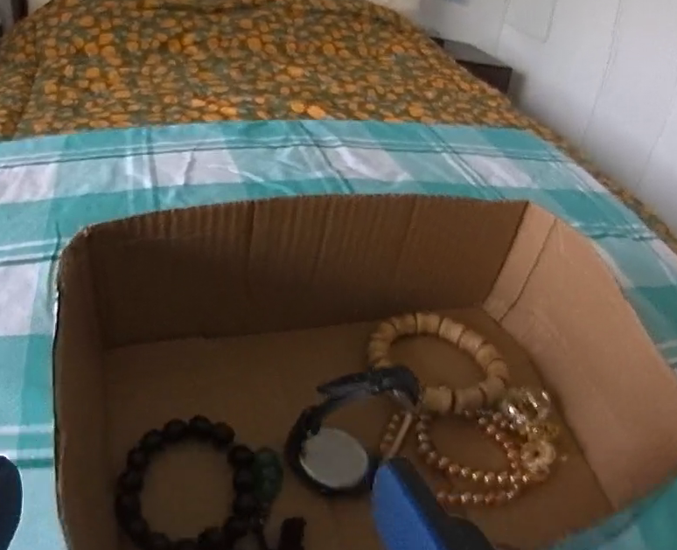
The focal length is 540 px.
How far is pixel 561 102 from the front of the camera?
2.387m

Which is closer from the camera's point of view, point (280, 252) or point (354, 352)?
point (280, 252)

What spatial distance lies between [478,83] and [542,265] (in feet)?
5.695

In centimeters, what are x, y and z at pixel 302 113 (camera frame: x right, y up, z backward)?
(-8.1, 42.7, -139.1)

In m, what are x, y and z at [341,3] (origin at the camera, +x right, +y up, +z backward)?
(0.071, 1.105, -2.035)

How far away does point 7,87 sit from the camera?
1.351 m

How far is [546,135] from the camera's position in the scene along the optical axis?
5.311 feet

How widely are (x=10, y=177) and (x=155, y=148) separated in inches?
5.88

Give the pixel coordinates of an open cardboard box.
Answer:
(75, 354)

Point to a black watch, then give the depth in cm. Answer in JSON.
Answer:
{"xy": [331, 456], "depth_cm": 25.8}

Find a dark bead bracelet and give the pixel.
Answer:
[189, 493]

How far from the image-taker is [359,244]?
31.2cm

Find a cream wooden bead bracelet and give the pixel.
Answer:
(440,354)

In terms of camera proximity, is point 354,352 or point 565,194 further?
point 565,194

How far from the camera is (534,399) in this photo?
31.1 centimetres

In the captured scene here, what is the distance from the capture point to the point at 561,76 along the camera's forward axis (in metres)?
2.347

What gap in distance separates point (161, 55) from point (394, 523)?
5.847ft

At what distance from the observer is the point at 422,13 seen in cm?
246.7

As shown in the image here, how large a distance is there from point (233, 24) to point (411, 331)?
176.8 centimetres

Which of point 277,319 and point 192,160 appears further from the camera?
point 192,160

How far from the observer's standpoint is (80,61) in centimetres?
150.8
